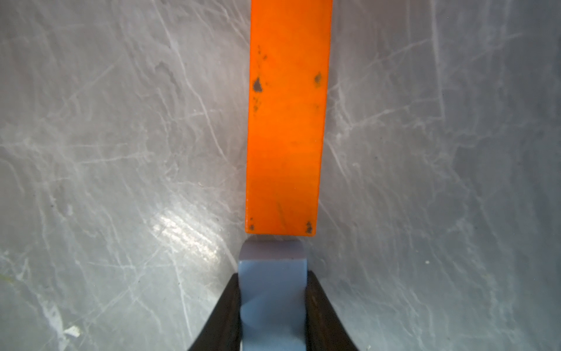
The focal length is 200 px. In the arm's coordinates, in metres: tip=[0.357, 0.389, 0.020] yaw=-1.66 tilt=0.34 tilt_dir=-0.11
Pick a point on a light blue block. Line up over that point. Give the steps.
Light blue block: at (273, 262)
Going straight down, the gripper lands at: (275, 283)
Error right in the image ~ -0.001 m
Error up in the image ~ 0.019 m
Image right, in the arm's axes = (cos(yaw), sin(yaw)) = (cos(-1.66), sin(-1.66)) = (-0.089, -0.996)
Image up, in the arm's axes = (-sin(yaw), cos(yaw)) = (0.996, -0.089)
Move = error right * image right + error up * image up = -0.001 * (-0.089, -0.996) + 0.019 * (0.996, -0.089) = (0.019, -0.001) m
Goal = tip + move = (0.357, 0.389) + (0.019, -0.001) = (0.376, 0.388) m
Distance to move = sqrt(0.019**2 + (-0.001)**2) = 0.019 m
Already lined up (within 0.02 m)? 0.019 < 0.02, so yes
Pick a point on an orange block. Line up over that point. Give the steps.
Orange block: at (291, 25)
Going straight down, the gripper lands at: (275, 283)
Error right in the image ~ 0.005 m
Error up in the image ~ 0.101 m
Image right, in the arm's axes = (cos(yaw), sin(yaw)) = (cos(-1.66), sin(-1.66)) = (-0.089, -0.996)
Image up, in the arm's axes = (-sin(yaw), cos(yaw)) = (0.996, -0.089)
Move = error right * image right + error up * image up = 0.005 * (-0.089, -0.996) + 0.101 * (0.996, -0.089) = (0.100, -0.014) m
Goal = tip + move = (0.357, 0.389) + (0.100, -0.014) = (0.457, 0.375) m
Distance to move = sqrt(0.100**2 + (-0.014)**2) = 0.101 m
Already lined up (within 0.02 m)? 0.101 >= 0.02, so no
